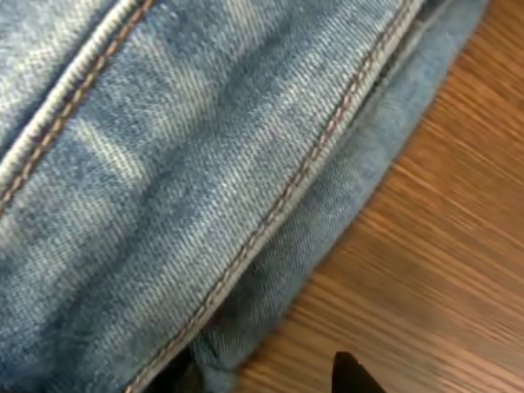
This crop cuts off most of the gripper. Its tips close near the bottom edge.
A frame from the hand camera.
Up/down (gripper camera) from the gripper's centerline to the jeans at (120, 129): up
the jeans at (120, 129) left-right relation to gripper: left
